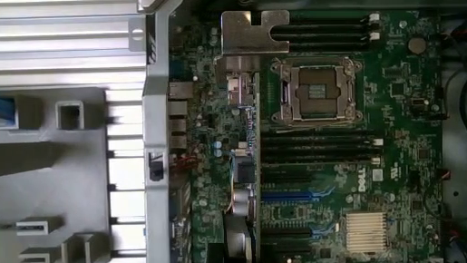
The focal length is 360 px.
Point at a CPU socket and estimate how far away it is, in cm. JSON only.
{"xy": [318, 84], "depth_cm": 39.6}
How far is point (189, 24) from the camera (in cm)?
39.8
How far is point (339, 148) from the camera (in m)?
0.40
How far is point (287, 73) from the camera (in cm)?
39.2
